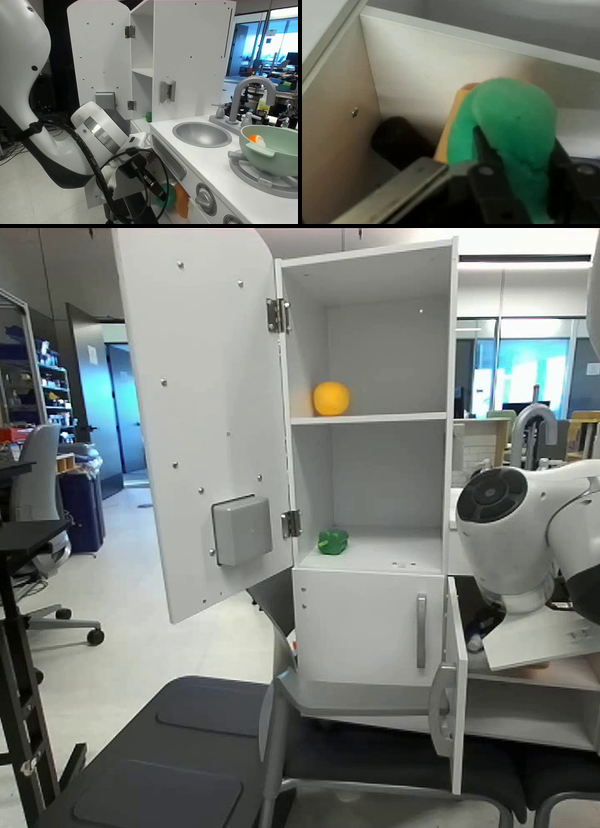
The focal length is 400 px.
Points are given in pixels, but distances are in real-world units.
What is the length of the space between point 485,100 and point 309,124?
11.2cm

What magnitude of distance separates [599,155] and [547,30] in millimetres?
122

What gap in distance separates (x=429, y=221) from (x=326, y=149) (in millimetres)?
158

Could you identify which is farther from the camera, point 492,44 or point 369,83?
point 369,83

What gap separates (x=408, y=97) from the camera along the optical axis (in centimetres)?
29.7

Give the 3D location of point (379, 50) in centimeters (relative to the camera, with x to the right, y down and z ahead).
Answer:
(-4.8, -4.1, 26.6)

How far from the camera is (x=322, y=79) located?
0.741ft

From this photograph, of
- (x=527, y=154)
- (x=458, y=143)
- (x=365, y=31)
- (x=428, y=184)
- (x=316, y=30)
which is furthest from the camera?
(x=365, y=31)

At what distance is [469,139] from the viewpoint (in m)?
0.170

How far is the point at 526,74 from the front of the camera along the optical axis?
23.7 centimetres

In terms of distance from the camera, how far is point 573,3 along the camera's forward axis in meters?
0.314

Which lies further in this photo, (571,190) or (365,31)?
(365,31)

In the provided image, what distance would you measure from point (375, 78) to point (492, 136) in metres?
0.159

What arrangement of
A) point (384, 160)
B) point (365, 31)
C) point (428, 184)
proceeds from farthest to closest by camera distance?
point (384, 160) → point (365, 31) → point (428, 184)

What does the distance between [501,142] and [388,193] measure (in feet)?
0.182

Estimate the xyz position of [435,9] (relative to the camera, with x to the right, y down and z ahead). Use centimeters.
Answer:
(-1.4, -9.4, 36.8)

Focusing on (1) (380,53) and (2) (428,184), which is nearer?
(2) (428,184)

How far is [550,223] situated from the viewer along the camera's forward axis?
148 millimetres

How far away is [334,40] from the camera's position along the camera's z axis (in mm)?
234

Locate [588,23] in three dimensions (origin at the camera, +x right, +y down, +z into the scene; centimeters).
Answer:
(11.1, -7.1, 32.4)

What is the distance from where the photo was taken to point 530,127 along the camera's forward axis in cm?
15.5

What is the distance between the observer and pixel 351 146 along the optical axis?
0.955ft
